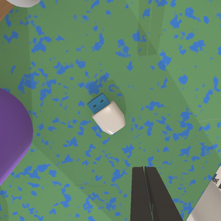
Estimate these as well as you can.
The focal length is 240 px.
> Estimate how far pixel (200, 111) lies from the plug at pixel (107, 114) in the physical scene. (Unit: centimetres)
Approximately 7.1 cm.
> what depth is pixel (181, 51) at
(Unit: centimetres)
Approximately 16.7 cm.
> What's the depth of the plug at pixel (107, 114) in this frame? (Unit: centimetres)
Approximately 16.8 cm.
